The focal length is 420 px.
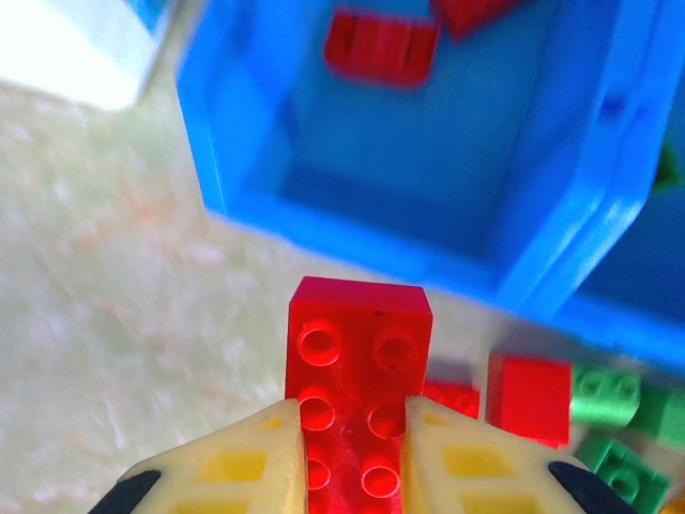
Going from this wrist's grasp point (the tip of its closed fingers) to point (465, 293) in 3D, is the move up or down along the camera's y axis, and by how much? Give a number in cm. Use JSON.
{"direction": "up", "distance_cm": 2.0}

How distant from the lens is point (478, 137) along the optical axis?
0.247 meters

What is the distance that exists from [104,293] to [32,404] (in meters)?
0.079

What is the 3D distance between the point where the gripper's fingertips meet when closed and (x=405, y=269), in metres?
0.108

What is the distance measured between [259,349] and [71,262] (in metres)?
0.136

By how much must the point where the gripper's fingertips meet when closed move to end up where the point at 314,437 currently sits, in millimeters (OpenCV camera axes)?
(-9, 4, 0)

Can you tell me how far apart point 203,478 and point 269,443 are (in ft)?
0.038

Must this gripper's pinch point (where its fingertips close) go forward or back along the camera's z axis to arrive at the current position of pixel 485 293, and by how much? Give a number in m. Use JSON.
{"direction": "forward", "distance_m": 0.089}

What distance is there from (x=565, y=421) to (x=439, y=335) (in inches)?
2.88

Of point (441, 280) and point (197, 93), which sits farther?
point (441, 280)

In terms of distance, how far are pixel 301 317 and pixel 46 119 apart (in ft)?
0.958

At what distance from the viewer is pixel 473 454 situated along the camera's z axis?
70mm

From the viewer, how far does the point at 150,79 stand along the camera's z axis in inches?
10.92

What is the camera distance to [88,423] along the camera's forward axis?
248 mm

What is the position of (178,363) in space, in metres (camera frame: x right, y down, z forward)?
(-0.100, 0.063, 0.248)

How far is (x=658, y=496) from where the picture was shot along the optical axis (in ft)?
0.633

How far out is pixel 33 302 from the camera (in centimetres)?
26.3

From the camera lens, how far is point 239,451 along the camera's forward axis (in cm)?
7.1

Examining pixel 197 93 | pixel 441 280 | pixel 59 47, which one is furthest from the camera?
pixel 59 47

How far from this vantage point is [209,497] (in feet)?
0.190

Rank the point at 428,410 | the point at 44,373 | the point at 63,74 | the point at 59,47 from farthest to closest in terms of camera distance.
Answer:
1. the point at 44,373
2. the point at 63,74
3. the point at 59,47
4. the point at 428,410

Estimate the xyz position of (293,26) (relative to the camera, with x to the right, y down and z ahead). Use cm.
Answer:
(-2.6, -11.6, 20.8)

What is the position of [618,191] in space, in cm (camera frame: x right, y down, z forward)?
(8.5, -2.1, 12.9)

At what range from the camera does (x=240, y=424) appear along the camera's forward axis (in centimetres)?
7.9

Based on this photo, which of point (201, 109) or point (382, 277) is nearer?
point (201, 109)

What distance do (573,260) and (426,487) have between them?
0.121 metres

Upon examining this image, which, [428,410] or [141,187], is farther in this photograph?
[141,187]
